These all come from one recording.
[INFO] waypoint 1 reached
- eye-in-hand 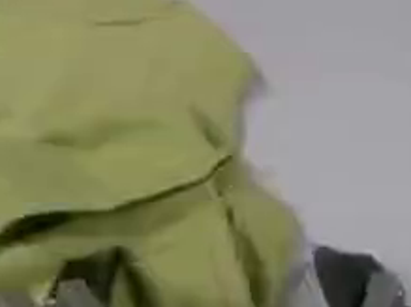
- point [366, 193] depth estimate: 0.27 m
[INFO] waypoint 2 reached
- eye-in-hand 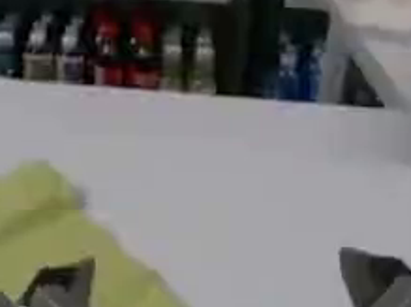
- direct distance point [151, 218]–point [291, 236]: 0.09 m
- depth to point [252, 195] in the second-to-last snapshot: 0.26 m
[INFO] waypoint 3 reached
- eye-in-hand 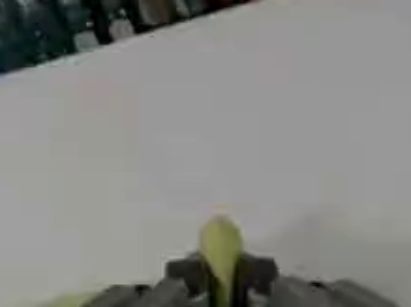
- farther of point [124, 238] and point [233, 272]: point [124, 238]
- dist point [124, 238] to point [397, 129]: 0.14 m
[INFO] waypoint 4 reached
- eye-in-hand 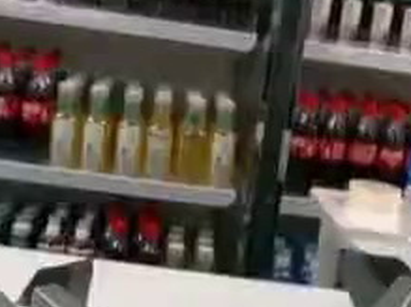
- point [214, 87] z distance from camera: 1.71 m
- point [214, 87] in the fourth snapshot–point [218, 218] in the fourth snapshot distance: 0.37 m
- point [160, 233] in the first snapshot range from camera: 0.24 m
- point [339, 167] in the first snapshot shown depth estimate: 0.29 m
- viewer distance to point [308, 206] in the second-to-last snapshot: 0.27 m
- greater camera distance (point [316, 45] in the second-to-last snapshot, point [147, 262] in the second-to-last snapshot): point [316, 45] in the second-to-last snapshot
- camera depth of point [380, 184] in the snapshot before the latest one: 0.27 m
